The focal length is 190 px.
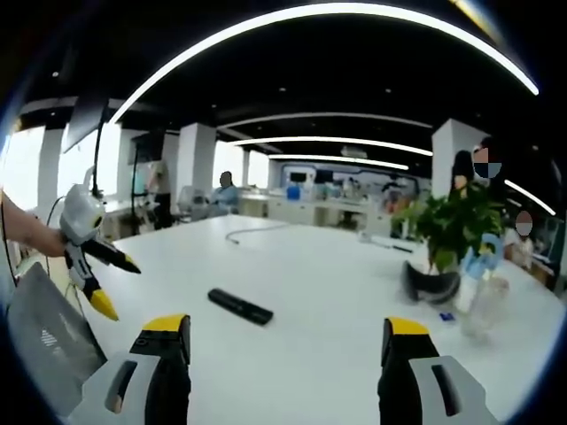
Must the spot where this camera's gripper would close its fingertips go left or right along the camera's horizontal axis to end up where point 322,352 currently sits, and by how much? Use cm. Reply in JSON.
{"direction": "right", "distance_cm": 4.7}

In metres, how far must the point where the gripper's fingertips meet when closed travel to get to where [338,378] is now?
0.176

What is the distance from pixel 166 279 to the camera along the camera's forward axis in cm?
40.0

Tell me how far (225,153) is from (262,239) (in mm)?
4599

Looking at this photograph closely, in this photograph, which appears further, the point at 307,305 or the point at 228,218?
the point at 228,218

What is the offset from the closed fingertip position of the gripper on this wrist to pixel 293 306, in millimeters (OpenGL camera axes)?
(7, -108, -238)

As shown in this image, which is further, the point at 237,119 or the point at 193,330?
the point at 237,119

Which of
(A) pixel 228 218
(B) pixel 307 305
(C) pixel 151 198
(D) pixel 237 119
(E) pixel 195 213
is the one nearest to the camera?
(B) pixel 307 305

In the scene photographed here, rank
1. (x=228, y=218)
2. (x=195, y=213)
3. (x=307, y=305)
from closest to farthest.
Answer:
(x=307, y=305) → (x=228, y=218) → (x=195, y=213)

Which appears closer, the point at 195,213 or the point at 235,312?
the point at 235,312

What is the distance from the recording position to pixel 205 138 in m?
3.507

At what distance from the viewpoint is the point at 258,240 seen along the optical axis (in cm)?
80.4

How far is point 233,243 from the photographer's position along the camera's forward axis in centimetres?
74.9

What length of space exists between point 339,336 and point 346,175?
502.0cm

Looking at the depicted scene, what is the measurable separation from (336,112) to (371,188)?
225.3cm

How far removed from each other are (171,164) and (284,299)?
4.423 m

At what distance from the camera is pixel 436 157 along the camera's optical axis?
2.339 m

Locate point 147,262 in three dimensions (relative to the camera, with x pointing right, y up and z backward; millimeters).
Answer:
(-433, -108, -470)

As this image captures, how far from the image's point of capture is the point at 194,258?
54.8 centimetres

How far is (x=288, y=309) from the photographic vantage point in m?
0.356

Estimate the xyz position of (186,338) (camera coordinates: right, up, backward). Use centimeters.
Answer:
(-5.4, -6.1, -8.0)

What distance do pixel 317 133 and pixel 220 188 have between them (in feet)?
10.008

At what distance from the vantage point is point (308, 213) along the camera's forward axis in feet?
8.960

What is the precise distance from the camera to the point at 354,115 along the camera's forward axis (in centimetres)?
285.2

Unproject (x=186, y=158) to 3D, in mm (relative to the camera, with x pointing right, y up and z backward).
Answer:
(-2105, 1511, -3424)

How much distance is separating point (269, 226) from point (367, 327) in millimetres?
860

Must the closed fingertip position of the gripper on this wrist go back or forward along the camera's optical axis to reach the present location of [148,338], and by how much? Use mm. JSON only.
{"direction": "back", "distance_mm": 65}
